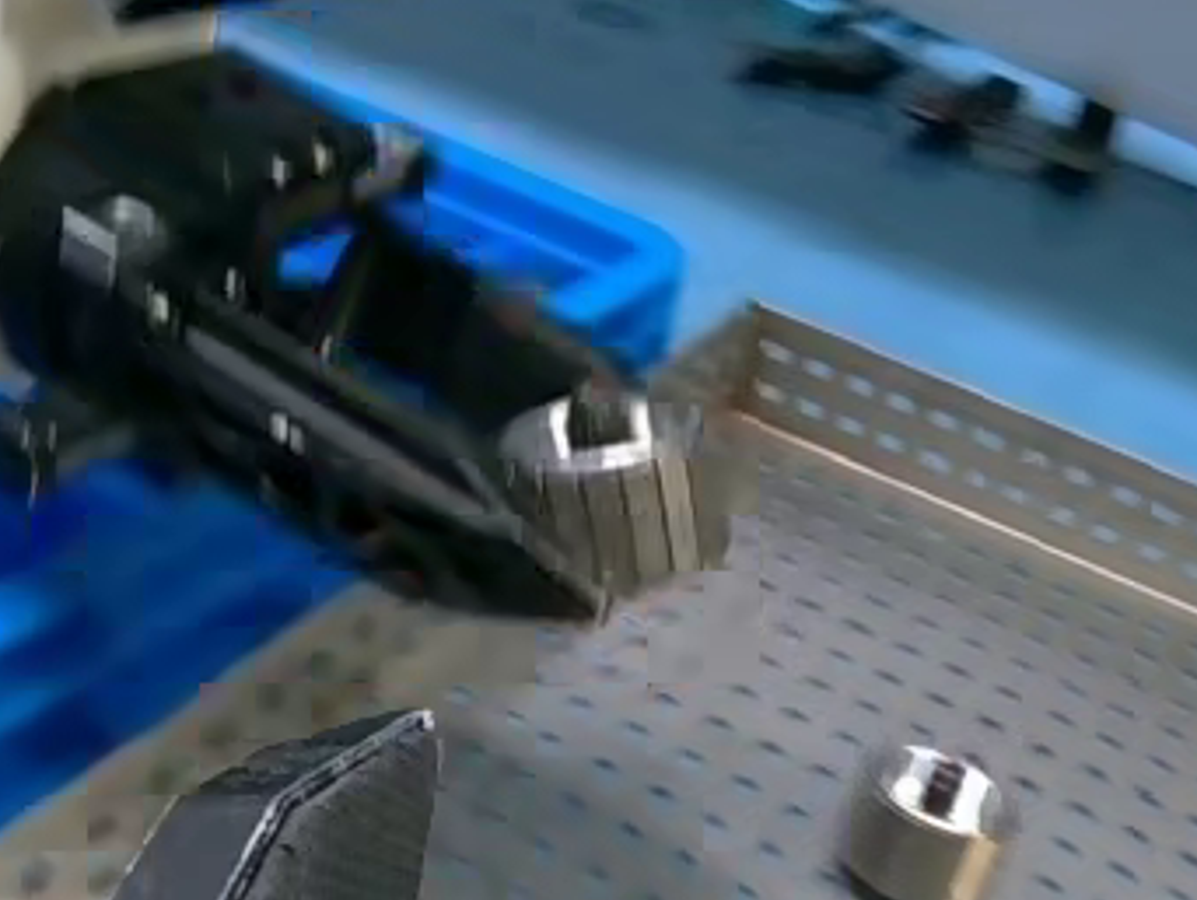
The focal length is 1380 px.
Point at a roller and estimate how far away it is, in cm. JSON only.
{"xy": [925, 828], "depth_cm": 29.7}
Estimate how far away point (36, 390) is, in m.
0.22
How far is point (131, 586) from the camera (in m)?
0.25
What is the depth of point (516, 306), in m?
0.24
